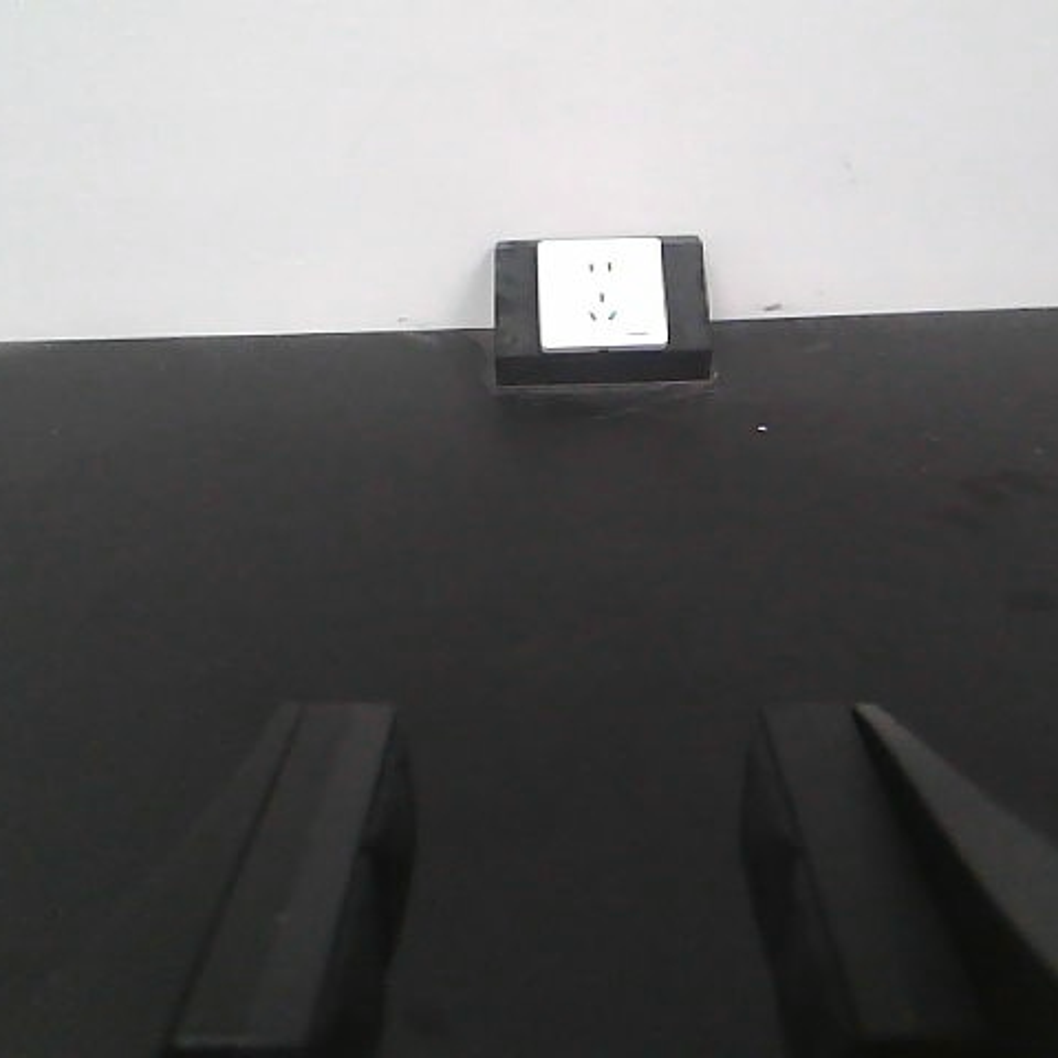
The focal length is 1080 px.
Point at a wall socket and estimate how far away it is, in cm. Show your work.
Location: (600, 285)
Edges: (538, 295), (664, 295)
Apparent size = 664 − 538 = 126 px
Actual size ≈ 8.5 cm
Distance = focal length × actual size / apparent size = 1080 × 8.5 / 126 = 72.9 cm
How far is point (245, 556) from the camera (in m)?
0.592
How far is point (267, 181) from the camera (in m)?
0.743
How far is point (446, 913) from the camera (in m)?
0.411
